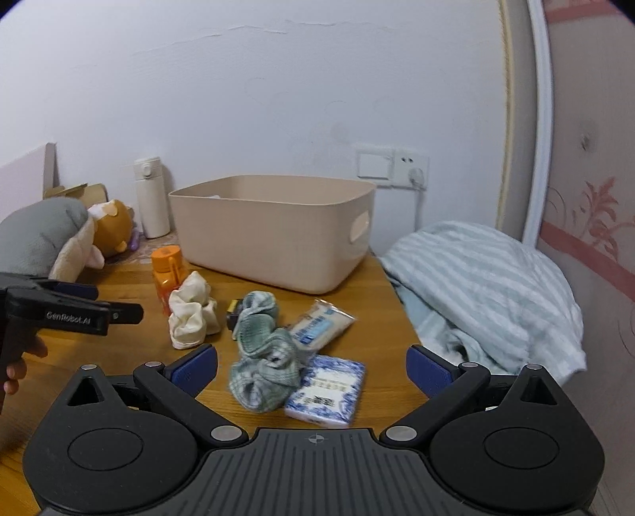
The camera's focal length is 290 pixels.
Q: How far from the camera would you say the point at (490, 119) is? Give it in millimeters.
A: 544 millimeters
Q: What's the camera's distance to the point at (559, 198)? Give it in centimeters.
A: 44.7 centimeters
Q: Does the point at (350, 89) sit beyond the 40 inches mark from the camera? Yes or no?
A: No
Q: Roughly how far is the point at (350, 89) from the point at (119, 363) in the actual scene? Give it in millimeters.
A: 619 millimeters
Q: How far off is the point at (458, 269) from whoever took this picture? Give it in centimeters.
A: 40.6 centimeters
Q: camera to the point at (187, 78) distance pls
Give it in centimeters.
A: 49.0 centimeters
